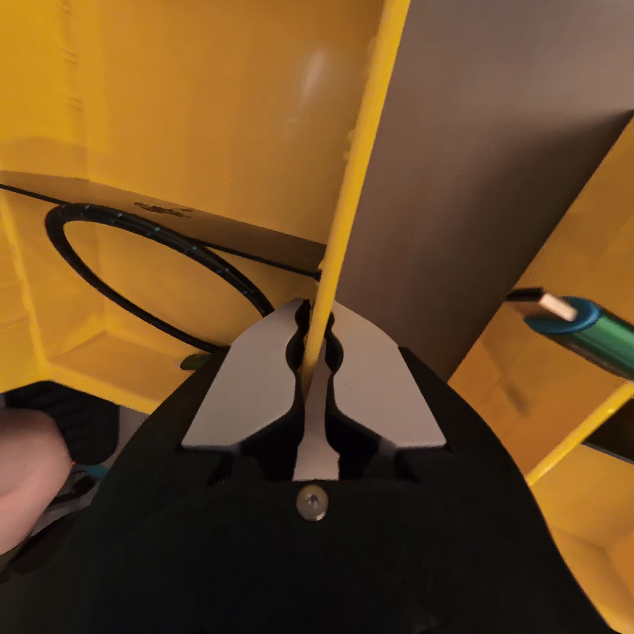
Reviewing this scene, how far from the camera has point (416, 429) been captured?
68 millimetres

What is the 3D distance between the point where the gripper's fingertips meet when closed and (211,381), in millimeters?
76

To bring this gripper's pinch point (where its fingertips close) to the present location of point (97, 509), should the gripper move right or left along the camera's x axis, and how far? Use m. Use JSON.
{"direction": "left", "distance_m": 0.042}

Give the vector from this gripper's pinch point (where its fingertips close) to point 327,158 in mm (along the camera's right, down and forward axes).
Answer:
(7, -87, 13)

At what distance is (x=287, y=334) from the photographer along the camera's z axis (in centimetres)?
10.1

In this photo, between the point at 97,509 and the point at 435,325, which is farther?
the point at 435,325

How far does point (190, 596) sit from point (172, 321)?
8.44 inches

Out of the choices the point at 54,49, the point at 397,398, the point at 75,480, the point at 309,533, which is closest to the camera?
the point at 309,533

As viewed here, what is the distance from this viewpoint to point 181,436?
6.6 cm

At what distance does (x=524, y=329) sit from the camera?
0.132 meters

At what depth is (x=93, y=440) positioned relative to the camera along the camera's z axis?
0.297 metres

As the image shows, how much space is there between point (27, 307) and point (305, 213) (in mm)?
201

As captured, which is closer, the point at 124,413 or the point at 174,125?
the point at 174,125

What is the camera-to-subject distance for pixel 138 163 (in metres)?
0.179

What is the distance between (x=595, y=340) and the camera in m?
0.061

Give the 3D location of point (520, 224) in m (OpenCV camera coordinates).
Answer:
(0.117, -0.053, 0.153)

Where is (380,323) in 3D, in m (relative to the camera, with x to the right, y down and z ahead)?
(0.046, 0.004, 0.192)

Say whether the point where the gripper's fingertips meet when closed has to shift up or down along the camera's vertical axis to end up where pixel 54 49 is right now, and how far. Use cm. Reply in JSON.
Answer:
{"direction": "up", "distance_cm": 14.8}

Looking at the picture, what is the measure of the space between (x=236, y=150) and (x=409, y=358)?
161mm

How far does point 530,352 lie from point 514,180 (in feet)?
0.313

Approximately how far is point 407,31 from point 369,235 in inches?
3.87

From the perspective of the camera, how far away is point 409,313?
0.186 m

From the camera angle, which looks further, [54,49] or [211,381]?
[54,49]

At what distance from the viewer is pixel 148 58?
0.155 meters

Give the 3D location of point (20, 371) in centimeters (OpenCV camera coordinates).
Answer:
(-21.1, 3.9, 19.0)

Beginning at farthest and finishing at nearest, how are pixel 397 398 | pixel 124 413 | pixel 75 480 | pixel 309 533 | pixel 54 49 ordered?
pixel 75 480, pixel 124 413, pixel 54 49, pixel 397 398, pixel 309 533

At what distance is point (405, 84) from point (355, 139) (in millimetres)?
101
